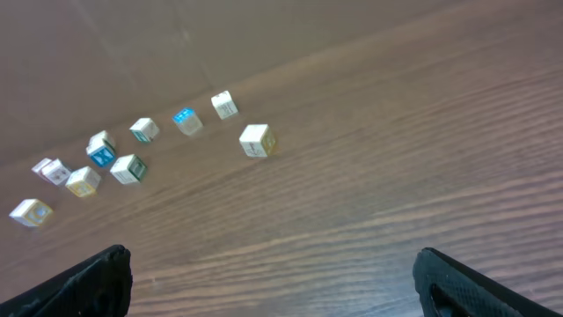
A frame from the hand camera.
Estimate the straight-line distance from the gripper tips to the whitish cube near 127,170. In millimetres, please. 371
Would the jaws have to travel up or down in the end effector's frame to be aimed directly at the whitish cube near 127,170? down
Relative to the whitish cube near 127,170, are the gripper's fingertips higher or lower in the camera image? lower
